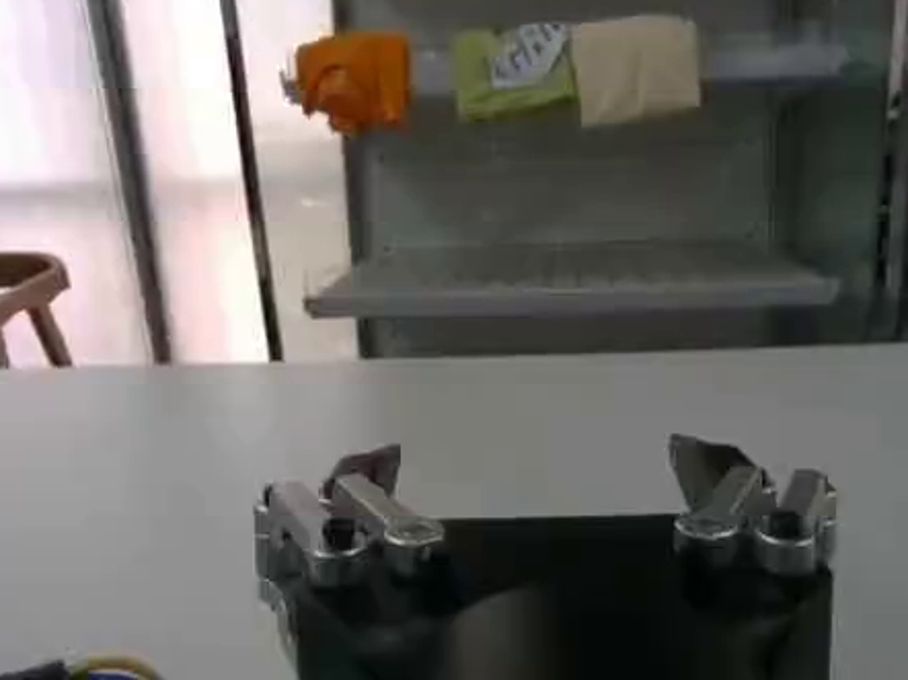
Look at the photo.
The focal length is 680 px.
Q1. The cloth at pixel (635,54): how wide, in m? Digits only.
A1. 0.19

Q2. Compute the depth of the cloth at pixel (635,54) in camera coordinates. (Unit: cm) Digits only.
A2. 106

